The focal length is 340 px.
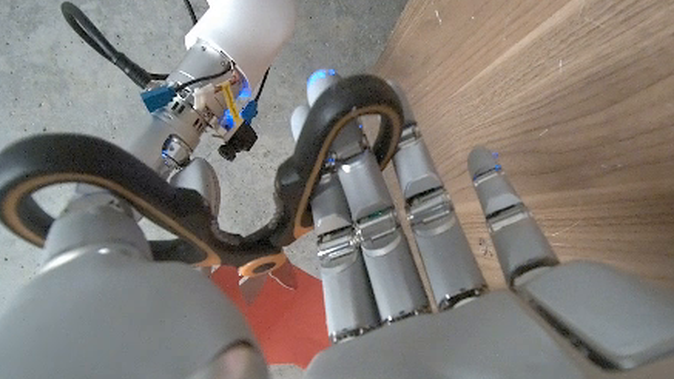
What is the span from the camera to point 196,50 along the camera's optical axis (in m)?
0.352

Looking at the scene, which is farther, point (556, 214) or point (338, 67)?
point (338, 67)

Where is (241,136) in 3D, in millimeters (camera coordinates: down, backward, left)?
(-51, -391, 103)

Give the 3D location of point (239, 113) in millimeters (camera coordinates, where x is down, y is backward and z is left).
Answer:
(-69, -363, 96)

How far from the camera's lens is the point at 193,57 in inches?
13.67

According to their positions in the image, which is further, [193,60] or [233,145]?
[233,145]

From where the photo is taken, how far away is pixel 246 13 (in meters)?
0.358

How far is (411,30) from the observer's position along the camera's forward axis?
396mm

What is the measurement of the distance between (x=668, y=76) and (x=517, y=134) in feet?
0.371

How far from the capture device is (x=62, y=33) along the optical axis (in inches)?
32.48

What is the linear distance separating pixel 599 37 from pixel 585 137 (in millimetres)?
54

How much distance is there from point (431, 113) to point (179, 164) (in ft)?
0.891

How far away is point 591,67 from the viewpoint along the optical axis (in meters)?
0.201

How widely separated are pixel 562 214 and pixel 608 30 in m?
0.119

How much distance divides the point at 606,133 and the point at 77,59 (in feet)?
3.221

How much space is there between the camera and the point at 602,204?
0.215 meters

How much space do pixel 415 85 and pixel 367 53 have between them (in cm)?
54.2

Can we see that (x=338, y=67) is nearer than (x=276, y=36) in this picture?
No

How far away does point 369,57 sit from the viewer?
0.922 metres

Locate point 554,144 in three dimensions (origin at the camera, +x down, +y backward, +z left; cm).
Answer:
(-3.0, -24.1, -15.7)

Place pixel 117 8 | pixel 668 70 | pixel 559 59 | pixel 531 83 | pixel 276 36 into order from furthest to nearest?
1. pixel 117 8
2. pixel 276 36
3. pixel 531 83
4. pixel 559 59
5. pixel 668 70

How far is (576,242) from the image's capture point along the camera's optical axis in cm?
24.3

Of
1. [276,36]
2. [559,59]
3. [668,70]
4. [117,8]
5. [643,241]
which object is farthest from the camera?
[117,8]
